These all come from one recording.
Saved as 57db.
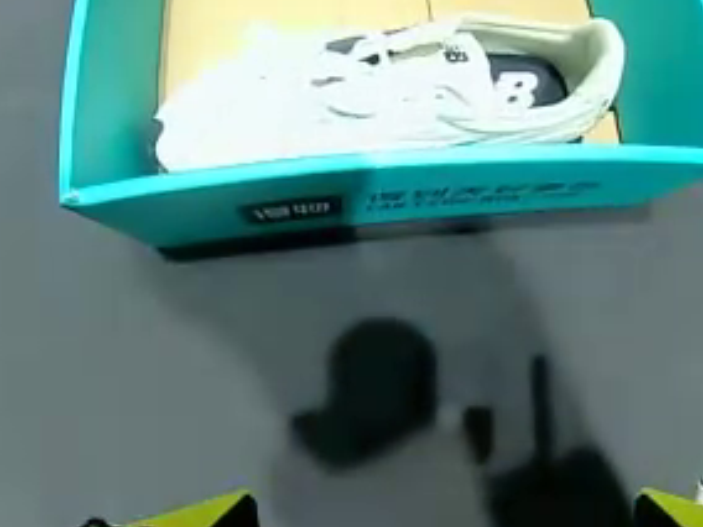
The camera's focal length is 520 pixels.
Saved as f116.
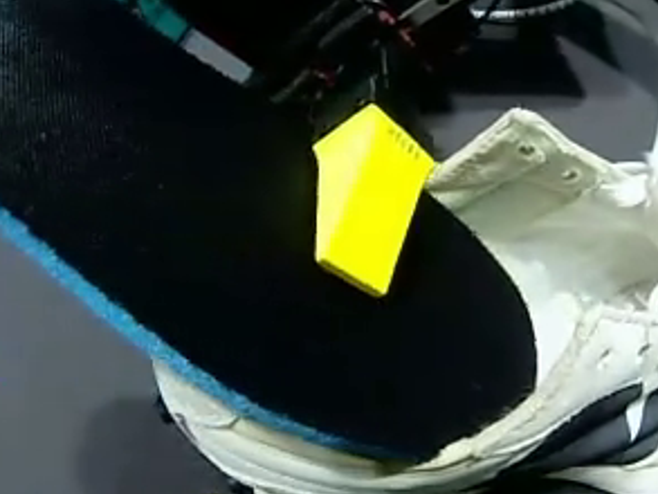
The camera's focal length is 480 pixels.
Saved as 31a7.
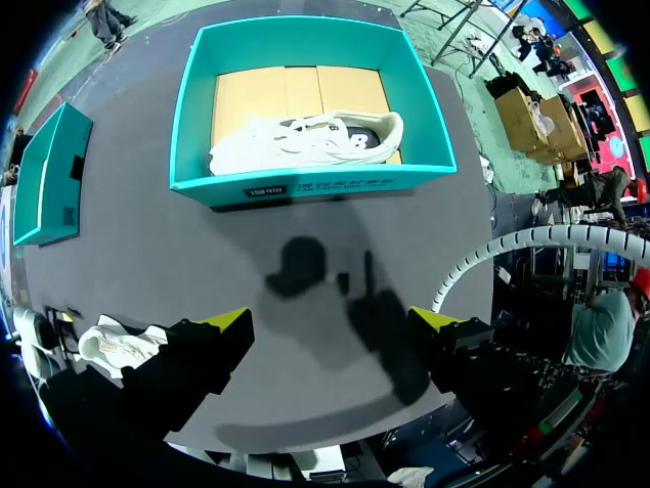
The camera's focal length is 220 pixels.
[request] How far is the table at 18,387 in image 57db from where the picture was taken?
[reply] ~0.342m
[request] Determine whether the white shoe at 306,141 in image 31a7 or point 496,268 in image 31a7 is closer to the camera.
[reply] the white shoe at 306,141 in image 31a7
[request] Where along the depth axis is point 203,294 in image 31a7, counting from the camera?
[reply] ~0.326m
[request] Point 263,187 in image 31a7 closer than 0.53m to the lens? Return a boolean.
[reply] true
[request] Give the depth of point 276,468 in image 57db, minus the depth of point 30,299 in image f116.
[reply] 0.054m
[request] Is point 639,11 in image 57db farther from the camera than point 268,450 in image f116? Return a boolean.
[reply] true
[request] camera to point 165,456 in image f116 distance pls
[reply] ~0.199m
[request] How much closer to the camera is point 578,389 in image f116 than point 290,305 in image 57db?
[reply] 0.251m
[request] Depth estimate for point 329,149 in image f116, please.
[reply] ~0.113m
